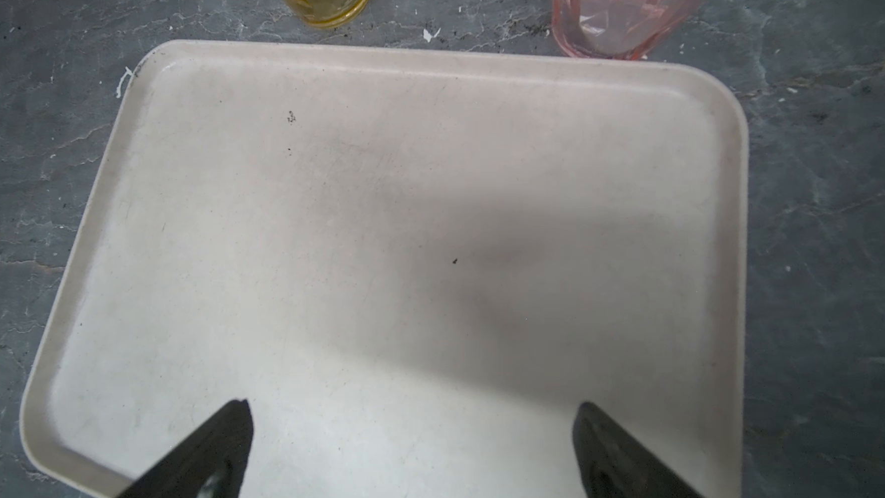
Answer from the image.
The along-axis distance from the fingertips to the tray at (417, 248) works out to 0.104m.
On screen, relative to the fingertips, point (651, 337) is higher.
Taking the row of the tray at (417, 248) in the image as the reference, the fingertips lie below it.
